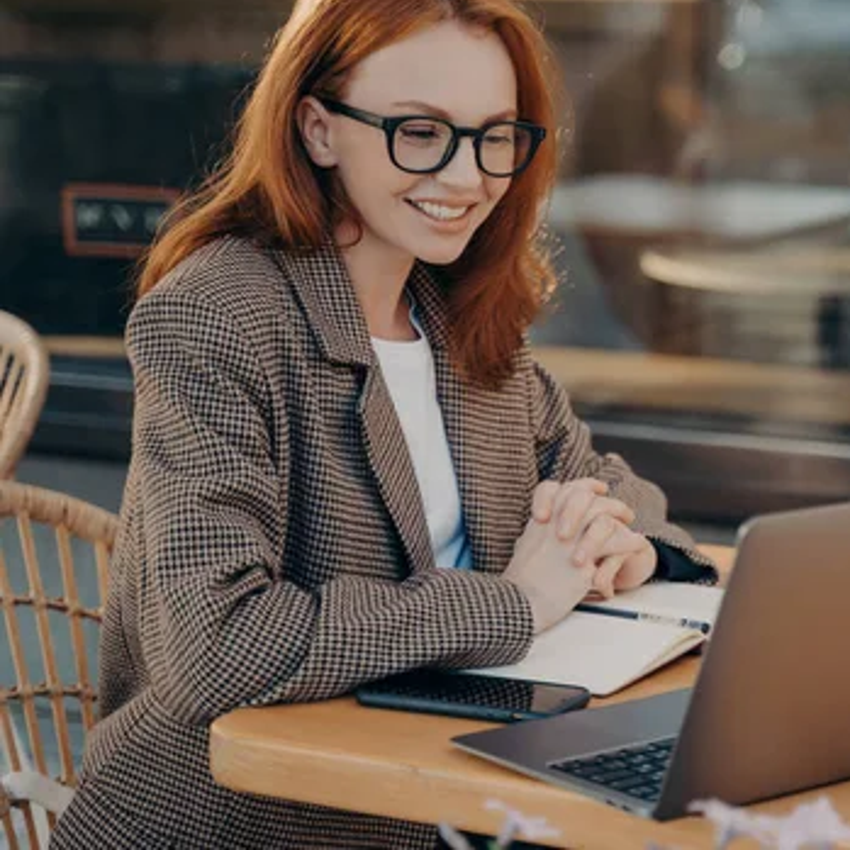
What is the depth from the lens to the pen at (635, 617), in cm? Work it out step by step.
Opposite edges: (576, 607), (710, 629)
True size parallel to the image plane ≈ 14.2 cm
Apparent size = √((710 - 576)² + (629 - 607)²) = 136 px
Focal length ≈ 3050 px
Distance = focal length · true size / apparent size = 3050 · 14.2 / 136 = 318.5 cm
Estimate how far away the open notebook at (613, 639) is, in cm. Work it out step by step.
Opposite edges: (475, 673), (722, 590)
True size parallel to the image plane ≈ 25.9 cm
Apparent size = √((722 - 475)² + (673 - 590)²) = 261 px
Distance = focal length · true size / apparent size = 3050 · 25.9 / 261 = 302.7 cm
